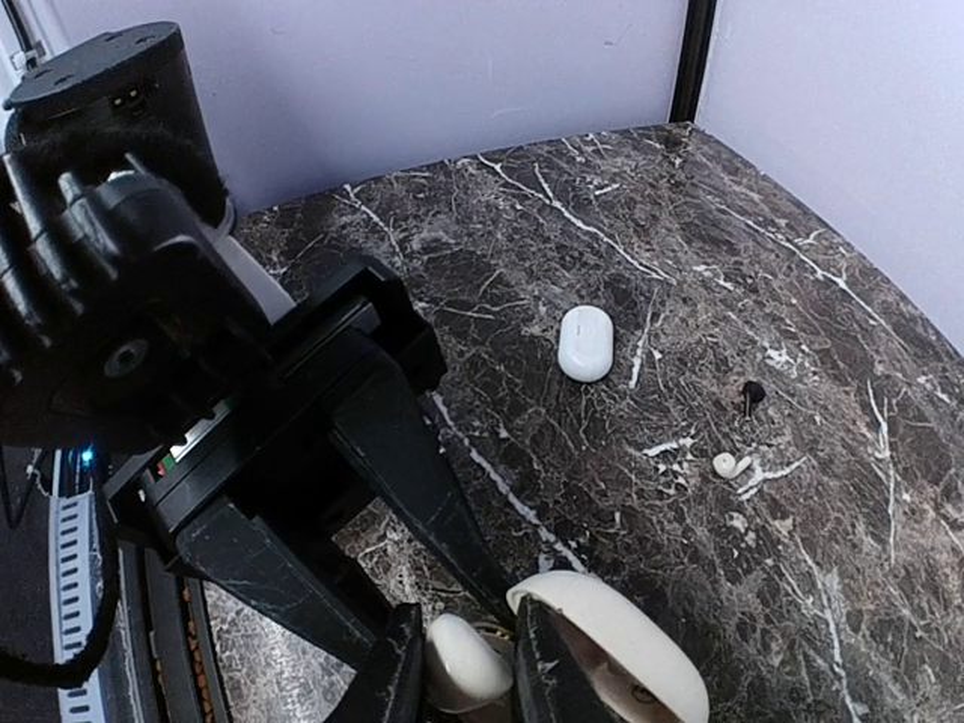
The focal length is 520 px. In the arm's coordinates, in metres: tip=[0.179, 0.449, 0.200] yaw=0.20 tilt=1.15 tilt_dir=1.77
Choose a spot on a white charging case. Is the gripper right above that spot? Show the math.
White charging case: pixel (634, 666)
Where the gripper would land: (469, 625)
Gap right in the image ≈ 0.032 m
Gap up in the image ≈ -0.010 m
Image right, in the arm's axes = (cos(yaw), sin(yaw)) = (cos(0.20), sin(0.20)) = (0.980, 0.199)
Image up, in the arm's axes = (-sin(yaw), cos(yaw)) = (-0.199, 0.980)
Move = gap right · image right + gap up · image up = 0.032 · (0.980, 0.199) + (-0.010) · (-0.199, 0.980) = (0.033, -0.003) m
Target = tip + move = (0.179, 0.449) + (0.033, -0.003) = (0.212, 0.446) m
Distance to move = √(0.033² + (-0.003)²) = 0.033 m
Lined up (within 0.02 m)? 0.033 ≥ 0.02, so no
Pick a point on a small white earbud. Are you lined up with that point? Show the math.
Small white earbud: pixel (728, 467)
Where the gripper would land: (469, 625)
Gap right in the image ≈ 0.168 m
Gap up in the image ≈ 0.126 m
Image right, in the arm's axes = (cos(yaw), sin(yaw)) = (cos(0.20), sin(0.20)) = (0.980, 0.199)
Image up, in the arm's axes = (-sin(yaw), cos(yaw)) = (-0.199, 0.980)
Move = gap right · image right + gap up · image up = 0.168 · (0.980, 0.199) + 0.126 · (-0.199, 0.980) = (0.140, 0.157) m
Target = tip + move = (0.179, 0.449) + (0.140, 0.157) = (0.319, 0.606) m
Distance to move = √(0.140² + 0.157²) = 0.210 m
Lined up (within 0.02 m)? 0.210 ≥ 0.02, so no
